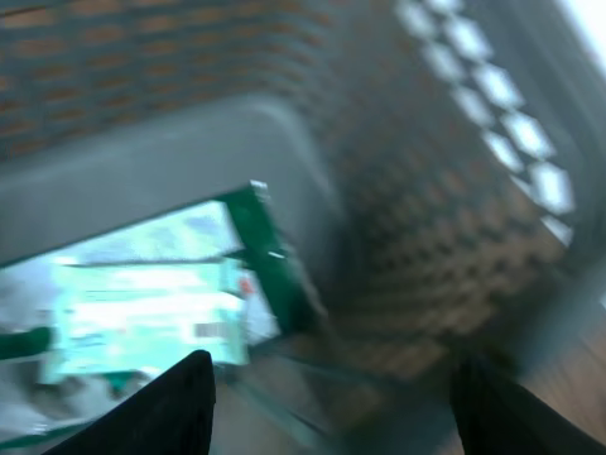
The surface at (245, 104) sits 0.41 m from the camera.
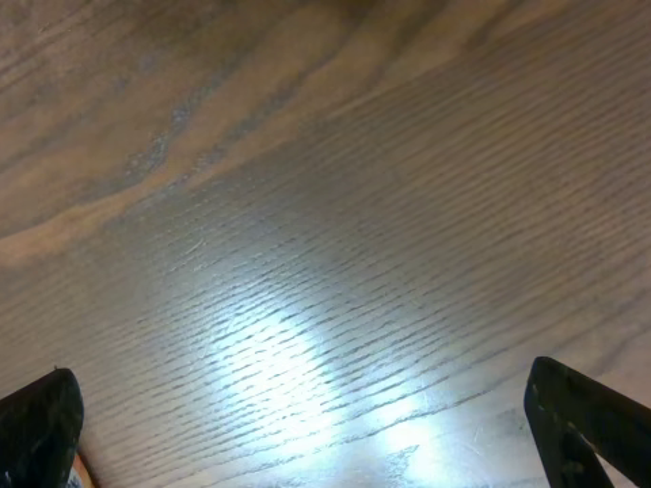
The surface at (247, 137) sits 0.20 m from the camera.
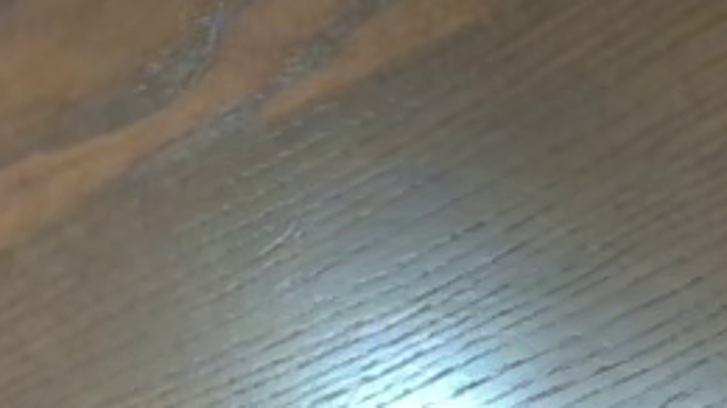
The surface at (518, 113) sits 0.20 m from the camera.
